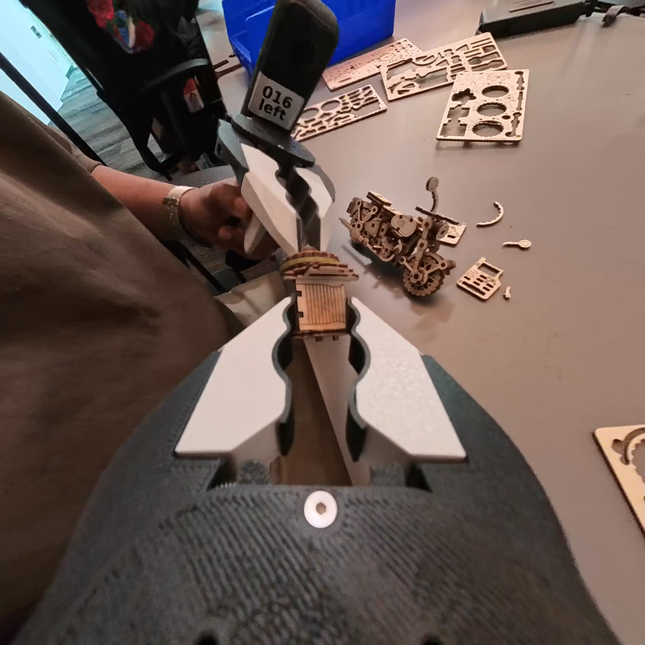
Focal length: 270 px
In the real scene, the spot at pixel (448, 83) and the spot at pixel (168, 95) are separated by 0.874 meters, point to point.
In the real scene, the spot at pixel (380, 213) and the spot at pixel (479, 84) are separated by 0.295 meters, point to point.
In the real scene, the spot at pixel (450, 60) and the spot at pixel (241, 256) are separated by 0.453 meters, point to point.
